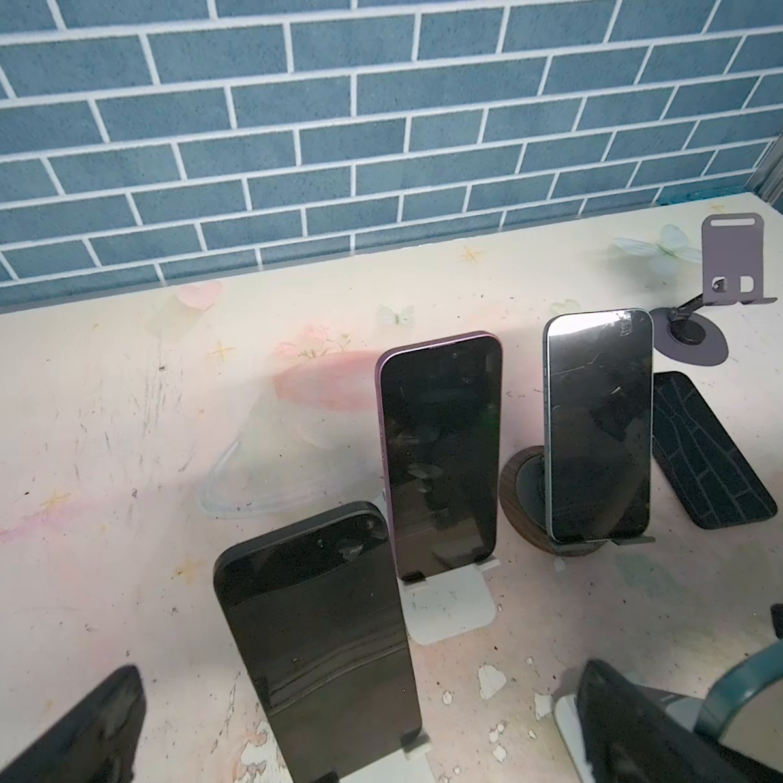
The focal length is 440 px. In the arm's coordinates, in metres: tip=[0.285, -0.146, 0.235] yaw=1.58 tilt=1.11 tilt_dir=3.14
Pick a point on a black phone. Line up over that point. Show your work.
Black phone: pixel (306, 588)
Going straight down, the gripper lands at: (350, 724)
Offset right in the image ~ -0.020 m
Offset up in the image ~ 0.038 m
Image right, in the arm's axes = (cos(yaw), sin(yaw)) = (cos(1.58), sin(1.58)) = (-0.009, 1.000)
Image up, in the arm's axes = (-sin(yaw), cos(yaw)) = (-1.000, -0.009)
Move = offset right * image right + offset up * image up = -0.020 * (-0.009, 1.000) + 0.038 * (-1.000, -0.009) = (-0.038, -0.020) m
Target = tip + move = (0.285, -0.146) + (-0.038, -0.020) = (0.247, -0.166) m
Length of the move = sqrt((-0.038)**2 + (-0.020)**2) = 0.043 m
Lined up before the move (within 0.02 m)? 0.043 >= 0.02, so no
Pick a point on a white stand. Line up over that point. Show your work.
White stand: pixel (449, 605)
Going straight down, the gripper lands at: (350, 724)
Offset right in the image ~ 0.071 m
Offset up in the image ~ 0.071 m
Image right, in the arm's axes = (cos(yaw), sin(yaw)) = (cos(1.58), sin(1.58)) = (-0.009, 1.000)
Image up, in the arm's axes = (-sin(yaw), cos(yaw)) = (-1.000, -0.009)
Move = offset right * image right + offset up * image up = 0.071 * (-0.009, 1.000) + 0.071 * (-1.000, -0.009) = (-0.072, 0.070) m
Target = tip + move = (0.285, -0.146) + (-0.072, 0.070) = (0.213, -0.076) m
Length of the move = sqrt((-0.072)**2 + 0.070**2) = 0.100 m
Lined up before the move (within 0.02 m)? 0.100 >= 0.02, so no
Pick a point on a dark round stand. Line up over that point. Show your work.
Dark round stand: pixel (519, 485)
Going straight down, the gripper lands at: (350, 724)
Offset right in the image ~ 0.136 m
Offset up in the image ~ 0.158 m
Image right, in the arm's axes = (cos(yaw), sin(yaw)) = (cos(1.58), sin(1.58)) = (-0.009, 1.000)
Image up, in the arm's axes = (-sin(yaw), cos(yaw)) = (-1.000, -0.009)
Move = offset right * image right + offset up * image up = 0.136 * (-0.009, 1.000) + 0.158 * (-1.000, -0.009) = (-0.159, 0.135) m
Target = tip + move = (0.285, -0.146) + (-0.159, 0.135) = (0.126, -0.011) m
Length of the move = sqrt((-0.159)**2 + 0.135**2) = 0.209 m
Lined up before the move (within 0.02 m)? 0.209 >= 0.02, so no
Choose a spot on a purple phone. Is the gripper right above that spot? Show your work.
Purple phone: pixel (436, 382)
Going straight down, the gripper lands at: (350, 724)
Offset right in the image ~ 0.043 m
Offset up in the image ~ 0.138 m
Image right, in the arm's axes = (cos(yaw), sin(yaw)) = (cos(1.58), sin(1.58)) = (-0.009, 1.000)
Image up, in the arm's axes = (-sin(yaw), cos(yaw)) = (-1.000, -0.009)
Move = offset right * image right + offset up * image up = 0.043 * (-0.009, 1.000) + 0.138 * (-1.000, -0.009) = (-0.138, 0.042) m
Target = tip + move = (0.285, -0.146) + (-0.138, 0.042) = (0.147, -0.104) m
Length of the move = sqrt((-0.138)**2 + 0.042**2) = 0.144 m
Lined up (within 0.02 m)? 0.144 >= 0.02, so no
